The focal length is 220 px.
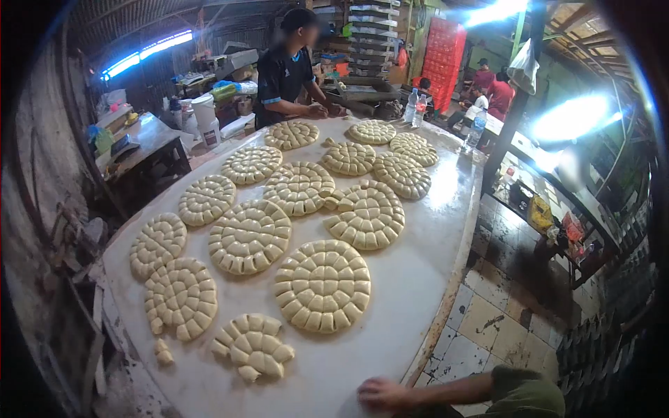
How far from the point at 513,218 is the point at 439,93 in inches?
108.47

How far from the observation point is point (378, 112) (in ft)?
4.22

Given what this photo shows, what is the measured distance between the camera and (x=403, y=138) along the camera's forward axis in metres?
1.10

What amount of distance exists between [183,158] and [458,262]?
1960 millimetres

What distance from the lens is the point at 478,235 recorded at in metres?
1.81

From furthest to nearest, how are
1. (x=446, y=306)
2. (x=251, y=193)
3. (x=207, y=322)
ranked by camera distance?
(x=251, y=193)
(x=446, y=306)
(x=207, y=322)

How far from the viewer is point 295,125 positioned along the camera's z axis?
1101mm

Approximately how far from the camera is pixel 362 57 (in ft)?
6.45

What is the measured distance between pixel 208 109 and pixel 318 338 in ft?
9.49

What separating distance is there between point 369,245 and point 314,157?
0.50 metres

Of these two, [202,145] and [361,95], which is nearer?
[361,95]

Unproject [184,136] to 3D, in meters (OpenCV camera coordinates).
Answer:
(-1.881, -0.953, 2.138)

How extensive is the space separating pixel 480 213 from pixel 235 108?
361.6 cm

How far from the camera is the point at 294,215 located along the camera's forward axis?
0.72 m

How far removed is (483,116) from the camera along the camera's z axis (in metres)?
1.03

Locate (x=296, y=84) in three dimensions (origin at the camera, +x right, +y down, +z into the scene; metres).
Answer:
(-0.220, -0.754, 1.112)

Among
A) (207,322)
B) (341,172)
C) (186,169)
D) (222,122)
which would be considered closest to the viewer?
(207,322)

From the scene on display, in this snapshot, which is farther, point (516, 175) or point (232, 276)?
point (516, 175)

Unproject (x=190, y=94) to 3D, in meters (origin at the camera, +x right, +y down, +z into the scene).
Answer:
(-2.662, -2.173, 2.927)

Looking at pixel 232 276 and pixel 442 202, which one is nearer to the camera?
pixel 232 276

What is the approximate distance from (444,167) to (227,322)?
1103mm

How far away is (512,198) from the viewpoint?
169.7 centimetres

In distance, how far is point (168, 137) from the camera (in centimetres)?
132.2
